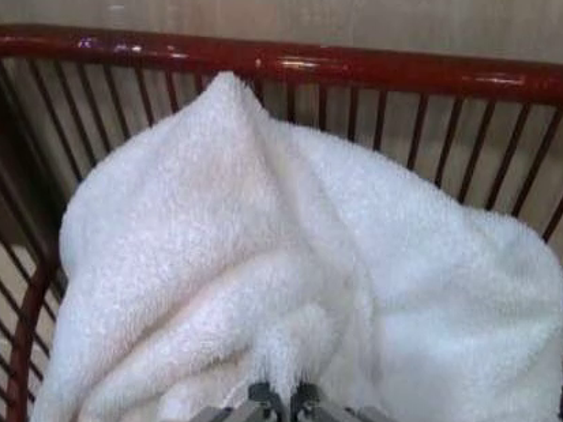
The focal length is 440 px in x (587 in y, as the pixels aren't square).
Operator: So how far away from us is the point at <330, 29> in this picture?
Robot: From the lens, the point at <330, 29> is about 26.5cm away.
Operator: Looking at this photo, what's the depth of the point at <10, 128>?
Robot: The point at <10, 128> is at a depth of 30.7cm.
Operator: distance from camera to the point at <543, 132>?
Robot: From the viewpoint of this photo, the point at <543, 132> is 26.7cm away.
